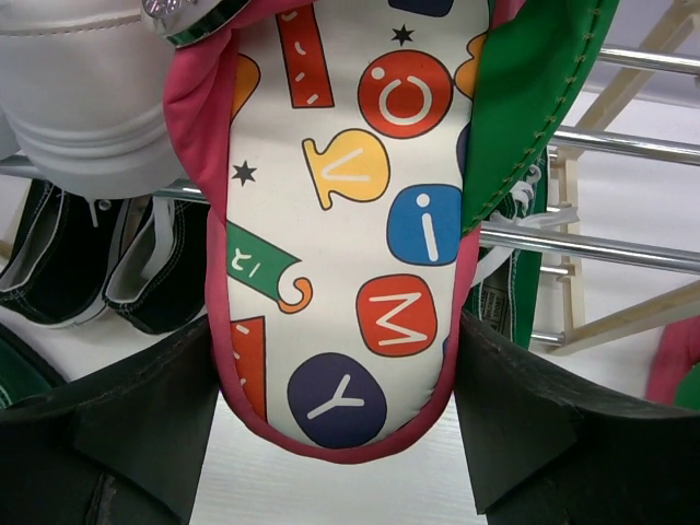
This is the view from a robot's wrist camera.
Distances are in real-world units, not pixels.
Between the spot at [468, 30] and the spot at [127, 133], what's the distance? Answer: 11.8 cm
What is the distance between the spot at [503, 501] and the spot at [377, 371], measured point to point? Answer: 4.2 cm
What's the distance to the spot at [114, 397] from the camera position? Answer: 7.8 cm
